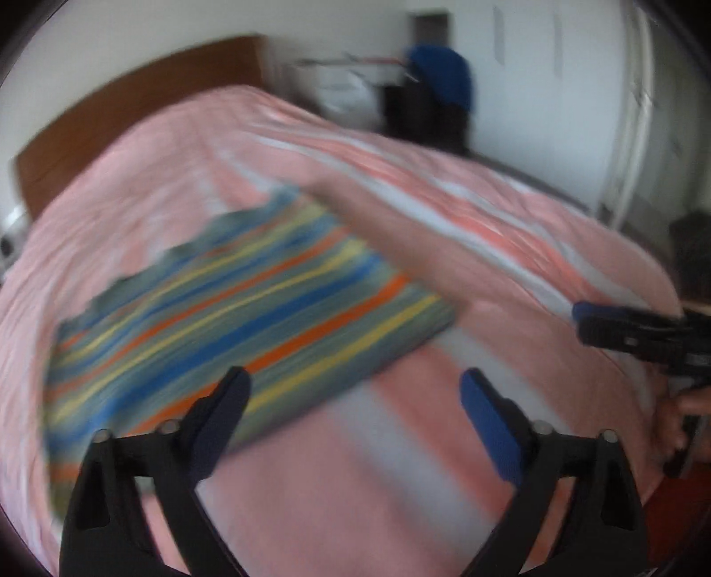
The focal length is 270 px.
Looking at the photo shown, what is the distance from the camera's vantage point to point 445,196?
12.15 inches

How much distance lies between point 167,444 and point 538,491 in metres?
0.093

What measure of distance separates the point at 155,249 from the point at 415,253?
312 mm

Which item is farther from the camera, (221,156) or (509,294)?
(221,156)

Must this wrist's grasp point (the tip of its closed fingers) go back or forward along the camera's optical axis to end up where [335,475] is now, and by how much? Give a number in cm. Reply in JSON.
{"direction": "back", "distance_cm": 2.0}

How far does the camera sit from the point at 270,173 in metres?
0.408

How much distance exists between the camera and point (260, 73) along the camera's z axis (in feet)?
3.949

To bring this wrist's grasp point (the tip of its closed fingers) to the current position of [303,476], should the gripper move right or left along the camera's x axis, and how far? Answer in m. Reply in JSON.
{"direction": "left", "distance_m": 0.024}

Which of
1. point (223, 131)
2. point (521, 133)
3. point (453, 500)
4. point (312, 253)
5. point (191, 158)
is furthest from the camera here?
point (521, 133)

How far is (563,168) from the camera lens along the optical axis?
4.125 feet

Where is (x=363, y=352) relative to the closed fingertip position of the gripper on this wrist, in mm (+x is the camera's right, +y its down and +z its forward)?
(6, 0, 30)

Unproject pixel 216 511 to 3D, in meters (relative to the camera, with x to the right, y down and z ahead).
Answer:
(-0.070, 0.111, 0.093)

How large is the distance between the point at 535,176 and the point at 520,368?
1.976 meters

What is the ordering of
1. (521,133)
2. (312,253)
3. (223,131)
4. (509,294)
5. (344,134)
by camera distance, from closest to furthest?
(509,294) < (312,253) < (344,134) < (223,131) < (521,133)

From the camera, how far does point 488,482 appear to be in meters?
0.100

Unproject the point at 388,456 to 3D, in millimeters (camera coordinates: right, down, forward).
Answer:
(17, 80, 116)

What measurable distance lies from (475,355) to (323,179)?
1.005 feet

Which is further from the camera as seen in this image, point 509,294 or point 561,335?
point 509,294

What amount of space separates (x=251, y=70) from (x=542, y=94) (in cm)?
181.5

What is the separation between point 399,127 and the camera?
5.304 ft

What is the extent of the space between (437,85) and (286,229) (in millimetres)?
1786

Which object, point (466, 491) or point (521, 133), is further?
point (521, 133)

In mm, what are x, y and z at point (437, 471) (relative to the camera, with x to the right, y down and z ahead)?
(41, 86, 107)

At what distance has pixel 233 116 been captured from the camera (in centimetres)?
100.2

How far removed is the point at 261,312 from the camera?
0.191 m

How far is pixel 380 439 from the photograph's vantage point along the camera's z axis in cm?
12.2

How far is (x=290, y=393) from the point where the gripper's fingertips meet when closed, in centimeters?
4.3
